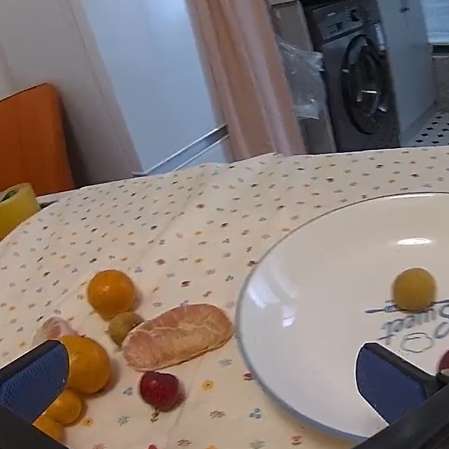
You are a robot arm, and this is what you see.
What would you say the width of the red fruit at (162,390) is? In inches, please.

1.0

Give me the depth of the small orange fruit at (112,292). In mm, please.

337

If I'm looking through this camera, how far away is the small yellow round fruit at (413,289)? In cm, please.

24.5

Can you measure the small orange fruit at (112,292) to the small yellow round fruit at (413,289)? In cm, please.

21.6

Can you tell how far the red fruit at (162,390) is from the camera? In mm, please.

245

